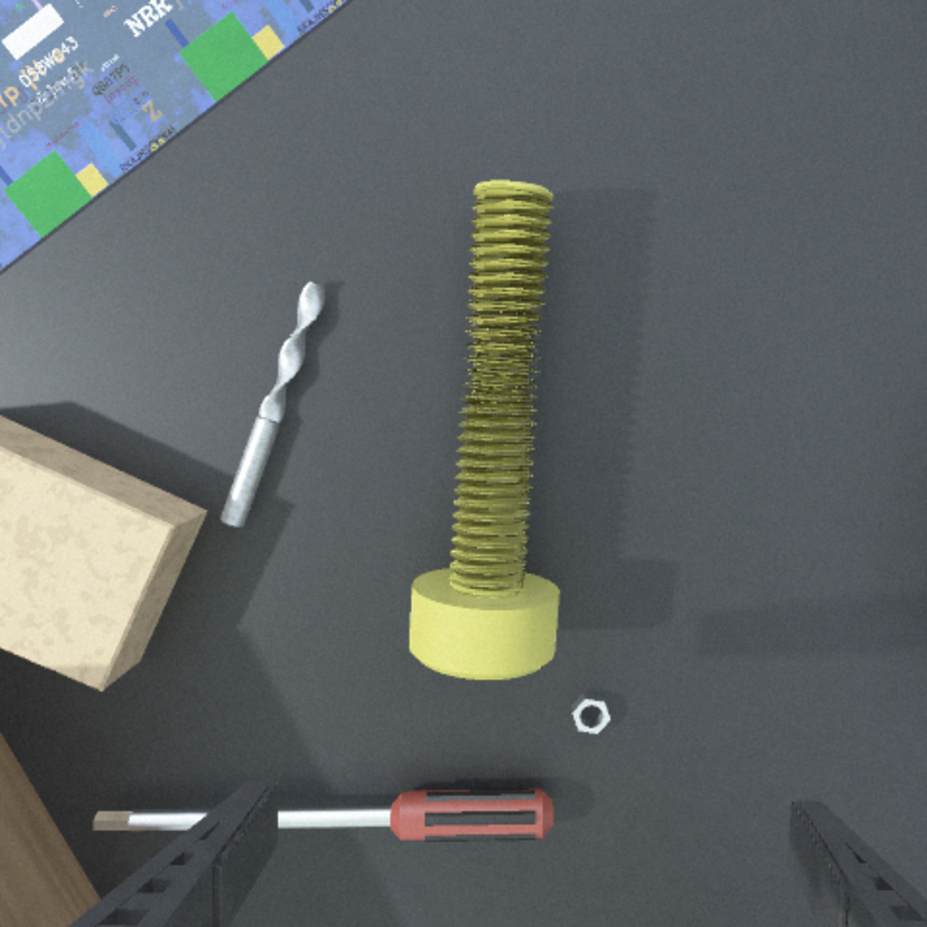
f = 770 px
Lining up the fingers on the drill bit at x=271, y=412 means moving them 7.2 cm to the left and 7.2 cm up.
Distance from the fingertips to the screwdriver at x=404, y=815: 9.0 cm.
Ignoring sideways offset, the drill bit at x=271, y=412 is ahead of the fingertips along the tool axis by 7.4 cm.
The Euclidean distance from the gripper fingertips to the box at x=49, y=547 is 13.9 cm.
To line the gripper up with the bolt, it should move 1.3 cm to the left and 3.0 cm up.
